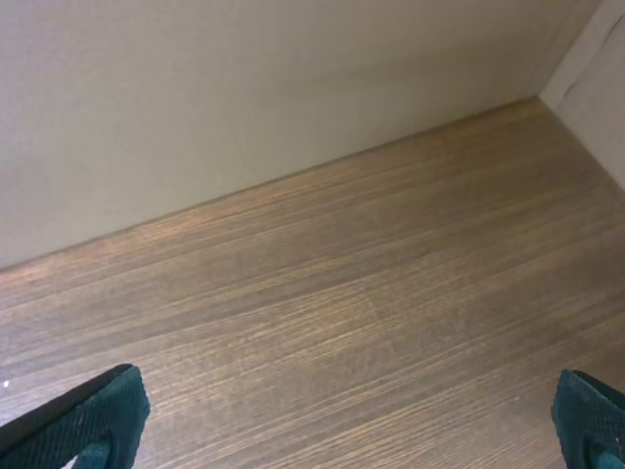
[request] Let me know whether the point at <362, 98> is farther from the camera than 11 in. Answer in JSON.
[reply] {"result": true}
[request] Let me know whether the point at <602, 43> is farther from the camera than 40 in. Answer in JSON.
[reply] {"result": false}
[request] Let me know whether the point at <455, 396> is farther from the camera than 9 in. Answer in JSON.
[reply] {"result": true}
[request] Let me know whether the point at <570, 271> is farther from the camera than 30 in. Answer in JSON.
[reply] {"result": false}
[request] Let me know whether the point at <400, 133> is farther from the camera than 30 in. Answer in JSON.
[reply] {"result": false}
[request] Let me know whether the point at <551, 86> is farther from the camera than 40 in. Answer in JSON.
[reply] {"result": false}
